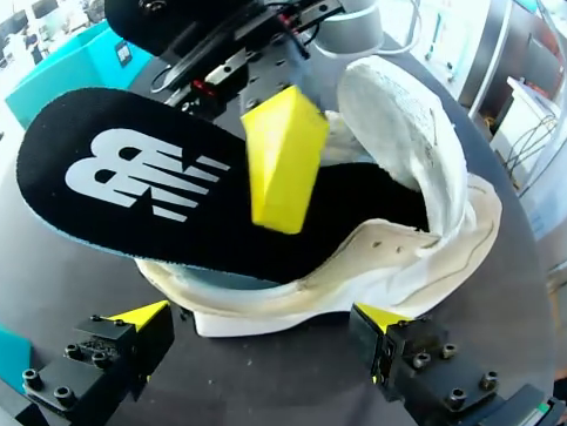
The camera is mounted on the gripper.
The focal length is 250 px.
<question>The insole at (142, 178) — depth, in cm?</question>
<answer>Roughly 6.9 cm.</answer>
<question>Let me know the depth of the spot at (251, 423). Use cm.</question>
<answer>Roughly 13.5 cm.</answer>
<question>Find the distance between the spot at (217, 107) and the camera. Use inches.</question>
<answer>Roughly 5.1 in.</answer>
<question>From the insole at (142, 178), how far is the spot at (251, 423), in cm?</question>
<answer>Roughly 18.1 cm.</answer>
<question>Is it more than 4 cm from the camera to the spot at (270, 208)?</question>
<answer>Yep.</answer>
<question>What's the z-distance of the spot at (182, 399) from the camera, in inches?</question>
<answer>Roughly 5.5 in.</answer>
